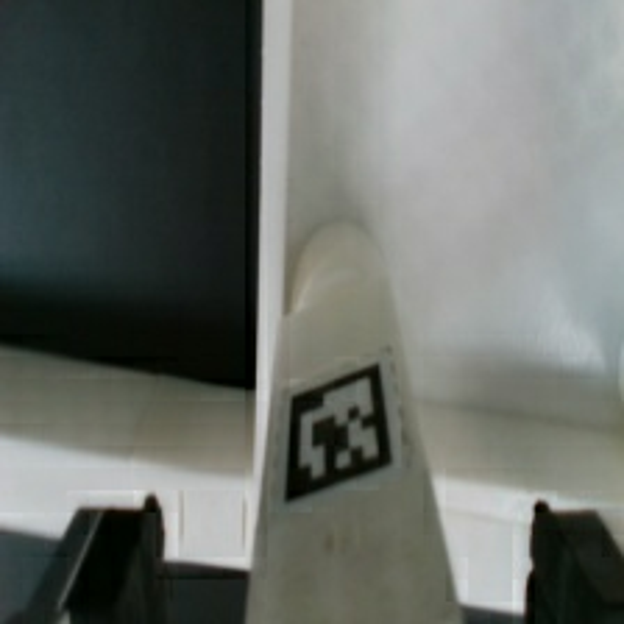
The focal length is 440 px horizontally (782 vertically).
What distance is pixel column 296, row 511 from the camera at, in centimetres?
approximately 7.6 centimetres
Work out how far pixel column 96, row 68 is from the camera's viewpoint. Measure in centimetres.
approximately 13.7 centimetres
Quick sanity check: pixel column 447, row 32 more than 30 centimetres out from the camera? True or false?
false
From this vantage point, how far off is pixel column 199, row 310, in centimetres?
approximately 15.5 centimetres
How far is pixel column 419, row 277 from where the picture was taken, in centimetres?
approximately 15.0 centimetres
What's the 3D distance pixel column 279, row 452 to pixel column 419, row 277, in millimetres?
approximately 80 millimetres
